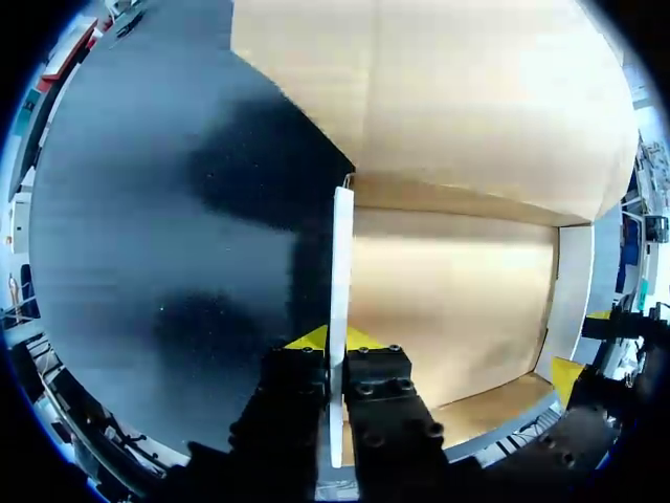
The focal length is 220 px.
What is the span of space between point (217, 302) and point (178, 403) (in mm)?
108

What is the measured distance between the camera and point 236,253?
10.3cm

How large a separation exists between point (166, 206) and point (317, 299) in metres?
0.101

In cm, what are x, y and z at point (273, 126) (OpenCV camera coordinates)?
(-3.3, -6.4, 10.2)

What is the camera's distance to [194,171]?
3.91 inches

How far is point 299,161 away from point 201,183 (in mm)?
55

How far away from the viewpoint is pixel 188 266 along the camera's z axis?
10.1 cm

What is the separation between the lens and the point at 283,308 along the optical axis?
10.6 centimetres

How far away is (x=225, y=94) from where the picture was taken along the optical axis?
0.322 ft

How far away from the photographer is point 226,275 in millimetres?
103

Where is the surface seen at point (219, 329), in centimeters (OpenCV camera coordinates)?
(-6.5, 4.6, 10.4)

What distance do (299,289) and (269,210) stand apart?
4.2cm

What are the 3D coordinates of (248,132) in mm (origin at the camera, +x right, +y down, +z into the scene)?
(-47, -61, 101)

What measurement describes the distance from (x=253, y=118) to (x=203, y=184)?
45 mm

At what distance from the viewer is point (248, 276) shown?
104 mm

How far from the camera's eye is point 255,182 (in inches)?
4.04

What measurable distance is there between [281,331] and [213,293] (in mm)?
42

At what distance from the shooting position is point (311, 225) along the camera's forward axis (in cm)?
10.5
